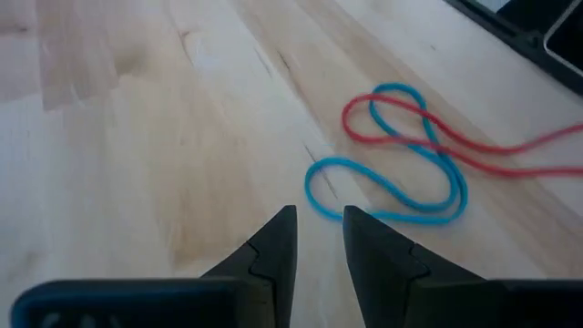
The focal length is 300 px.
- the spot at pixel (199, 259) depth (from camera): 12.3 centimetres
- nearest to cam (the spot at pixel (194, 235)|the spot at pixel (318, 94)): the spot at pixel (194, 235)
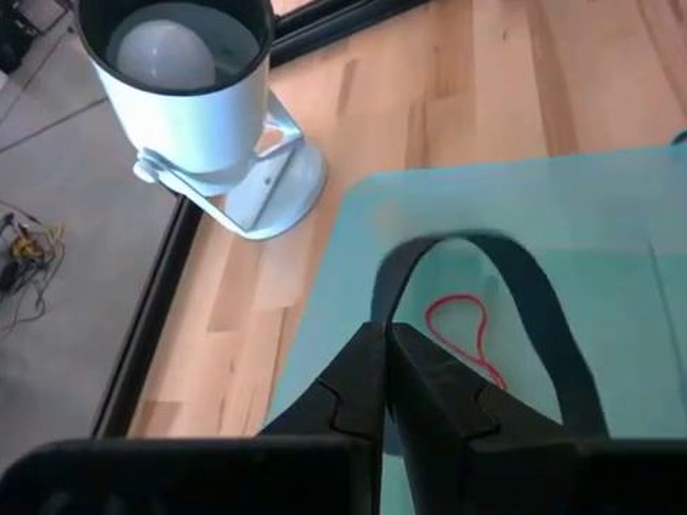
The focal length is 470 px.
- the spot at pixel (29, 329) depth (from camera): 213.0 centimetres
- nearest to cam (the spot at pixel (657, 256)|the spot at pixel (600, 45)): the spot at pixel (657, 256)
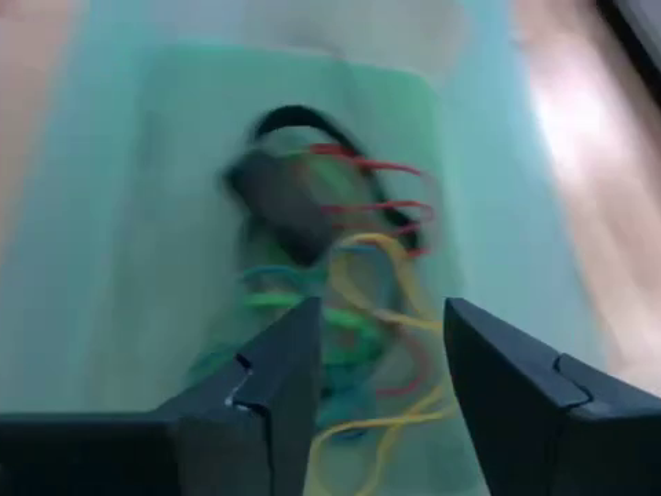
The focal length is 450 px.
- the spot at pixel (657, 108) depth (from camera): 31.5 centimetres
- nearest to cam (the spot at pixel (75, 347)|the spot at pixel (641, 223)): the spot at pixel (75, 347)
